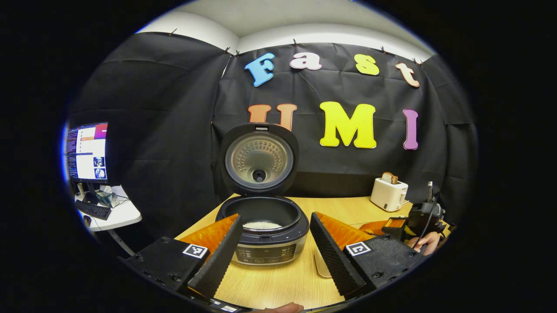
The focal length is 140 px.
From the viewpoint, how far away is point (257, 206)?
0.394 meters

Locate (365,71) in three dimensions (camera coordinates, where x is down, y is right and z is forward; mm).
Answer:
(-648, 578, 585)

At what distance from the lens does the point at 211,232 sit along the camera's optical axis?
97 mm

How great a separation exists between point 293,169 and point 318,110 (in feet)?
1.756

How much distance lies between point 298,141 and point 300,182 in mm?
278

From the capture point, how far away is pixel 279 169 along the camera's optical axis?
399 mm

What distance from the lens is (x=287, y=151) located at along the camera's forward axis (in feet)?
1.214

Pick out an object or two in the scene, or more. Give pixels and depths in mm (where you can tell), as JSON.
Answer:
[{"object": "rice cooker", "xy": [264, 234], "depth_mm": 213}, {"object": "table", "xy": [278, 282]}]

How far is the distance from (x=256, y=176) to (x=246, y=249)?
0.778 ft

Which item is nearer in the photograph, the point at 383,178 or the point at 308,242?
the point at 308,242

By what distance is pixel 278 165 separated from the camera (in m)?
0.396

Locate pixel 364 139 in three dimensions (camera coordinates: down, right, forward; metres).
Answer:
(-0.120, 0.486, 0.662)

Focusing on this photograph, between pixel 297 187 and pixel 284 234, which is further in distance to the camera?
pixel 297 187

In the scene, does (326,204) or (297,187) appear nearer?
(326,204)

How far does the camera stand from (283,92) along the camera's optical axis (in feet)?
2.662

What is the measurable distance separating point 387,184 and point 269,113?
32.75 inches

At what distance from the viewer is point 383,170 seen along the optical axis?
0.632 m

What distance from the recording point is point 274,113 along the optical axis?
83.1 centimetres
